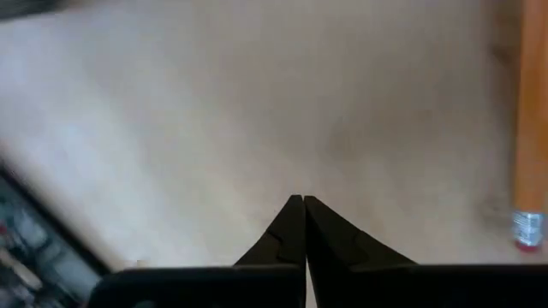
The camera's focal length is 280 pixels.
what is distance of the pencil @ (530,120) to the camera
Answer in cm. Number only. 7.9
What's the range from the camera to point (43,58)? Answer in cm. Number only. 17.2
What depth would a depth sensor at the camera report for point (123,151)? Answer in cm. Number only. 19.7
which one closer to camera, point (411,68) or point (196,78)? point (411,68)
From the camera's viewpoint, is point (505,36) closer in than point (405,109)? Yes.
Distance of point (43,58) relative to the pencil @ (530,120)? Answer in cm. Number only. 24.3
Find the depth of point (508,17). Answer in cm. Number only. 6.8
